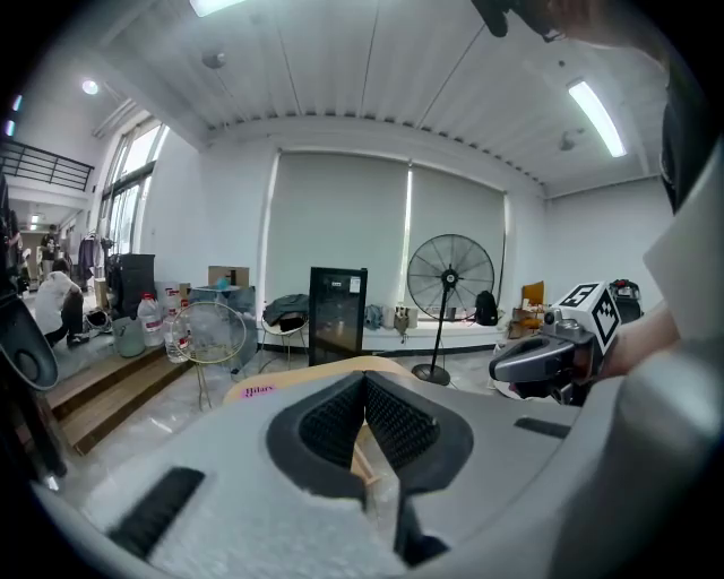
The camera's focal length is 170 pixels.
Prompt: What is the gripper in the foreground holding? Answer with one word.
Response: Nothing

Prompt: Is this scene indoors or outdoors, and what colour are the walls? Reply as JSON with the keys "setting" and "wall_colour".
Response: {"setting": "indoors", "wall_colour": "white"}

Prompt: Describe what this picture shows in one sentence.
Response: A wide-angle view past a gripper's dark, textured jaws shows a bright white room with a large standing fan, a black glass-fronted cabinet, covered windows, wooden steps, and a second device with black-and-white markers on the right.

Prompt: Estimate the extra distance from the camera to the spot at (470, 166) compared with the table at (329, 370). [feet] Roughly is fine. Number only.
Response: 3

